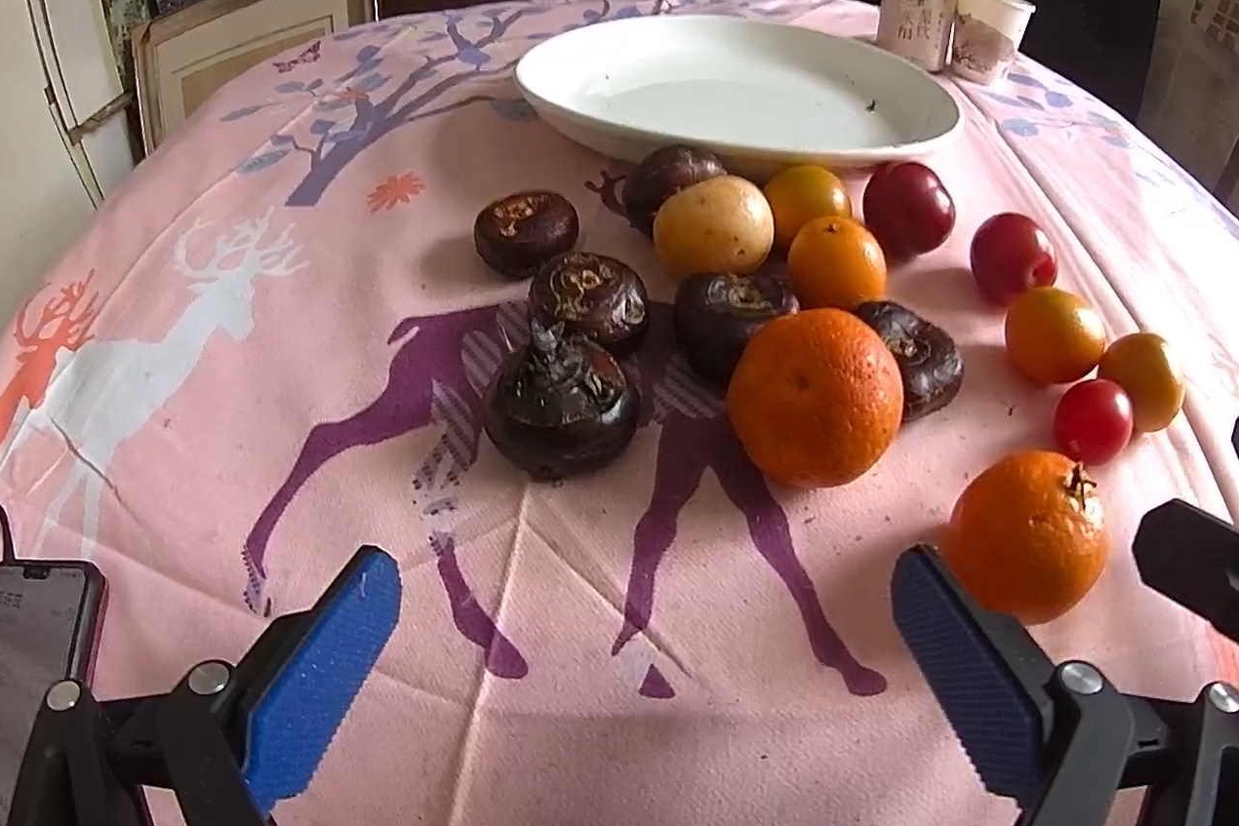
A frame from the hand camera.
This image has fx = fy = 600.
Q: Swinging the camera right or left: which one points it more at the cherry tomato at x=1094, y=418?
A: right
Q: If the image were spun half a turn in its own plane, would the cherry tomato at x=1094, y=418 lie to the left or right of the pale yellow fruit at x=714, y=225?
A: left
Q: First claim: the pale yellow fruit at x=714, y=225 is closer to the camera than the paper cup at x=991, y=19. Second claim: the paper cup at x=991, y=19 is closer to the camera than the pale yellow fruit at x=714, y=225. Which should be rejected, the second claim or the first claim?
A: the second claim
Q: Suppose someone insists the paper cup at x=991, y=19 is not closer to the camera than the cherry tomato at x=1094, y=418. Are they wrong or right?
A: right
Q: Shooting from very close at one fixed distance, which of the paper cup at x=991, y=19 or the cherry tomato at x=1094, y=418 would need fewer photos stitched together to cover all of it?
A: the cherry tomato
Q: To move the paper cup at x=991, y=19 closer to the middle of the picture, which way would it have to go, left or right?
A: left
